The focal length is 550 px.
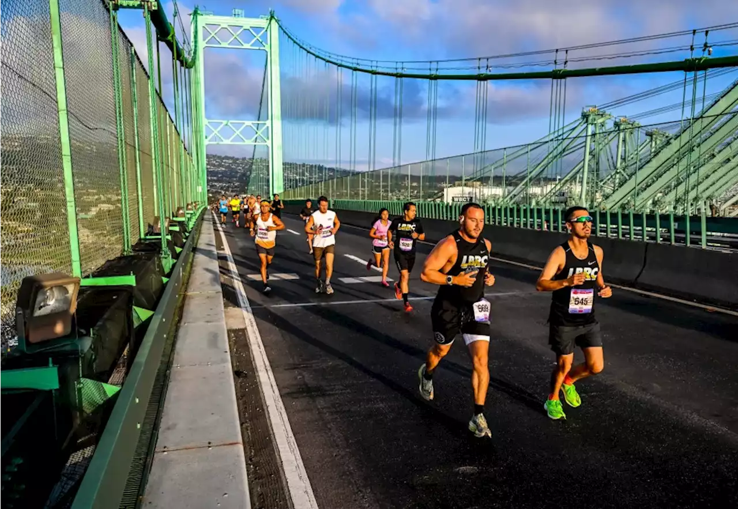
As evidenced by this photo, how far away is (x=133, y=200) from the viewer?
8734 millimetres

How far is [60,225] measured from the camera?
426cm

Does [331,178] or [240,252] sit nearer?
[240,252]

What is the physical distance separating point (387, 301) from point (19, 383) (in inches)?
255

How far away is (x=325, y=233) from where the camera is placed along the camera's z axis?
33.3ft

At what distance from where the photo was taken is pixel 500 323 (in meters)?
7.40

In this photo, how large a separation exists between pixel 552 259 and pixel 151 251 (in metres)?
5.67

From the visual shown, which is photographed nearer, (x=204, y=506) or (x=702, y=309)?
(x=204, y=506)

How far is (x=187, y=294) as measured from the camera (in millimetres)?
8711

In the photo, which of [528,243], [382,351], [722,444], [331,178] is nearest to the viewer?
[722,444]

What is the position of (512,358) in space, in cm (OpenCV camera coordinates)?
(150, 109, 578)

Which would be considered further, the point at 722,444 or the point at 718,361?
the point at 718,361

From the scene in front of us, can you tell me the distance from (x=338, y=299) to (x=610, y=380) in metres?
4.88

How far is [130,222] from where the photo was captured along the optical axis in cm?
838

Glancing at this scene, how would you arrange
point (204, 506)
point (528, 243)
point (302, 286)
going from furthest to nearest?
point (528, 243) → point (302, 286) → point (204, 506)

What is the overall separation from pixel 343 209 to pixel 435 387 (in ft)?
106

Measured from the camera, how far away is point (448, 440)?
386 centimetres

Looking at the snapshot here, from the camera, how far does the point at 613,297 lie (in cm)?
916

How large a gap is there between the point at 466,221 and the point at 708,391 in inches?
106

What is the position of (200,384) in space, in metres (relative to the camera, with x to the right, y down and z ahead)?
(-1.36, 1.05, 4.50)

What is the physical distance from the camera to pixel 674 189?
1294 cm

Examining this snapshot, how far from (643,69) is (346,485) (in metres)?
22.0

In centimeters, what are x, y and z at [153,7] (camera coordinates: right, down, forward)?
(-290, -331, 744)
